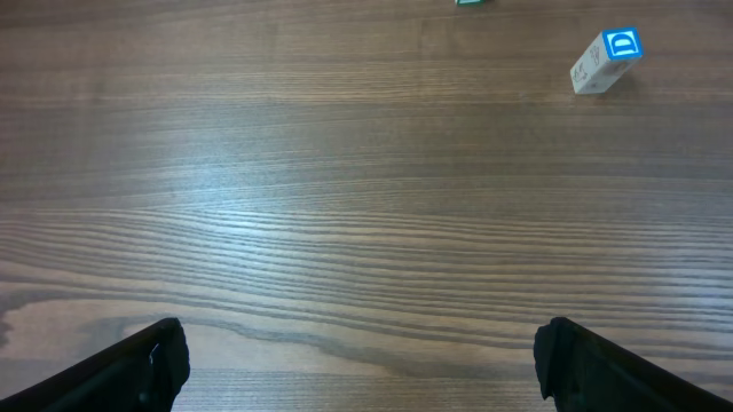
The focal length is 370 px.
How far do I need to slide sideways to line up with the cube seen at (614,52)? right: 0.213 m
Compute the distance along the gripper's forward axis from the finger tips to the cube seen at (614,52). 0.275 m
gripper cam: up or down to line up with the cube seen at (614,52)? up
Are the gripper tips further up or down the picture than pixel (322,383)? up
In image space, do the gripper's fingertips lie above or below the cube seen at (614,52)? below
